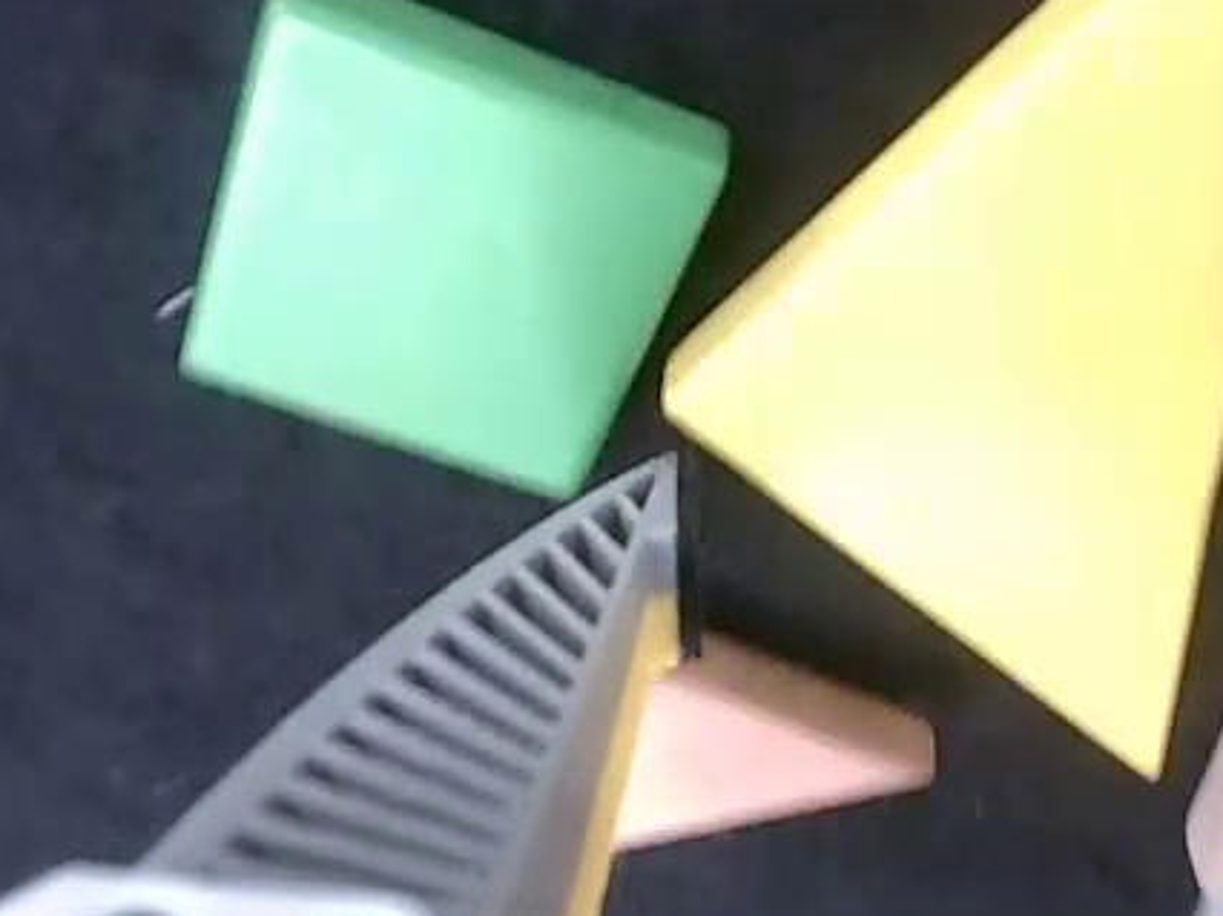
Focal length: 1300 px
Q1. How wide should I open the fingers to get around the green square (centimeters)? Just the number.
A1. 3.5

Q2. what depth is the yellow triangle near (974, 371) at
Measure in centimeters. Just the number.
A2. 11.1

